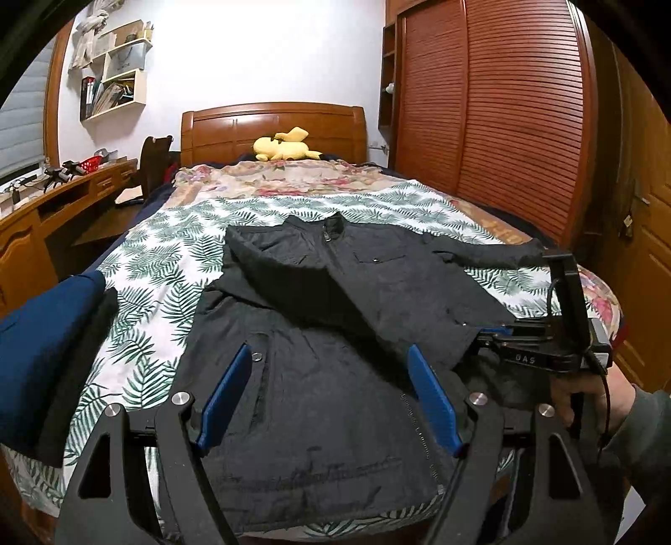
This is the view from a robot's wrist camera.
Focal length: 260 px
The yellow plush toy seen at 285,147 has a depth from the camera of 152 cm.
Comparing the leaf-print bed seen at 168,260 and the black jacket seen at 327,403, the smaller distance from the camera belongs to the black jacket.
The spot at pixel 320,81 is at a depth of 155 cm.
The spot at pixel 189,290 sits 41 cm from the camera.
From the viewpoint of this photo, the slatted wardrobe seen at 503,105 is 72 cm away.
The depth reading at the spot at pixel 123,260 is 50 cm.
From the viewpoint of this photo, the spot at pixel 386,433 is 21 cm away.
